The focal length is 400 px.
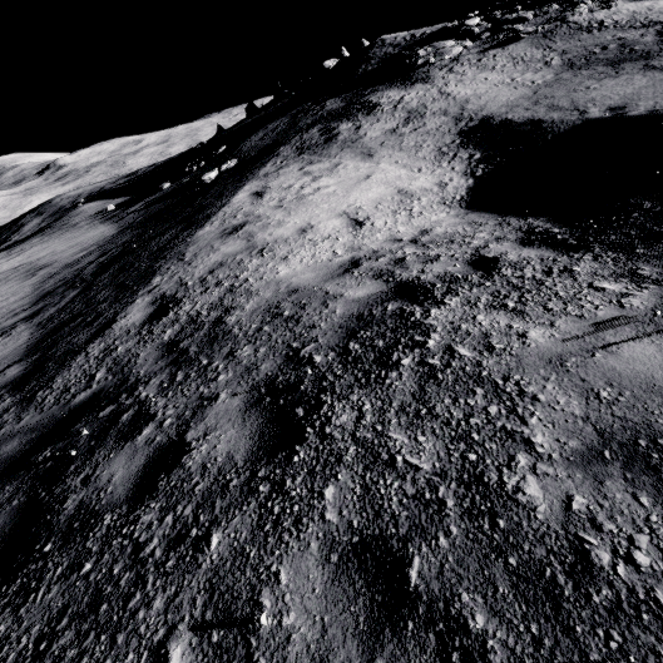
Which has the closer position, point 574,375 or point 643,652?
point 643,652

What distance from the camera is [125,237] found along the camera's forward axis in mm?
13837

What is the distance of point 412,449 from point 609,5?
90.2 feet

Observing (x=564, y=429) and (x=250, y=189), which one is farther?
(x=250, y=189)

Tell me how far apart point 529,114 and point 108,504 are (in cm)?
1438

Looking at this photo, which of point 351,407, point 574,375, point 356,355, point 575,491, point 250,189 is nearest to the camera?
point 575,491

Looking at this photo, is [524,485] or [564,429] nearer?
[524,485]

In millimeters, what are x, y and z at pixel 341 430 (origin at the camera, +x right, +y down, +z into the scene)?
(67, 687, 2886)

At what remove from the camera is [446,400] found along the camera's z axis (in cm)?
281

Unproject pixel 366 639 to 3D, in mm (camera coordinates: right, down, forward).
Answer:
(144, 1285, 1780)

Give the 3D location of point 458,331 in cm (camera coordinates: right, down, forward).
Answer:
(107, -1, 345)

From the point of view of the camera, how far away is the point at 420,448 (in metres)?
2.54

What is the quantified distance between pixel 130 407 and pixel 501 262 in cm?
449

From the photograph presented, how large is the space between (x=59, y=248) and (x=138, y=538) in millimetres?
18987

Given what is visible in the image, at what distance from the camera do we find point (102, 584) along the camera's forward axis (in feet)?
8.01

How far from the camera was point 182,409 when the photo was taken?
383 cm

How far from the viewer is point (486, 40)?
70.8ft

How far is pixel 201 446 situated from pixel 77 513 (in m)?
1.00

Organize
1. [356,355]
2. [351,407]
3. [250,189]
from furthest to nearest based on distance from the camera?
[250,189] → [356,355] → [351,407]

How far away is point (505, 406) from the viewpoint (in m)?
2.60

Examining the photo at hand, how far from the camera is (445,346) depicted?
10.9 ft

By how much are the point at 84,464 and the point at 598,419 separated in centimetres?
395

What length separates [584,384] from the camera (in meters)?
2.55
